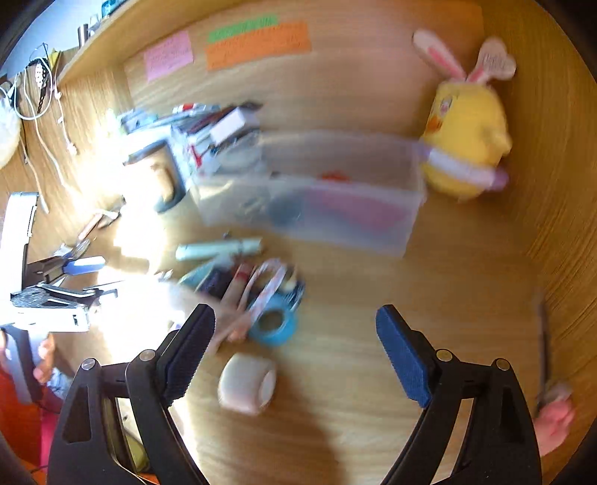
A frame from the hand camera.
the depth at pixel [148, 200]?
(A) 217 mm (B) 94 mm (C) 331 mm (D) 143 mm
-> C
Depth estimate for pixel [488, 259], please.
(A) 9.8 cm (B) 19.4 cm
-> B
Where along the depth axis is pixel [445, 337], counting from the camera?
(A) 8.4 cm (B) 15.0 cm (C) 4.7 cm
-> B
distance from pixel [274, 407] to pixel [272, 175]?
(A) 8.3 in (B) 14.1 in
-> B
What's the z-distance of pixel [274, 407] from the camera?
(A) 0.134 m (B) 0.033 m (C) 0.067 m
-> A
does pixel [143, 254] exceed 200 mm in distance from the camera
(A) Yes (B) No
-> A
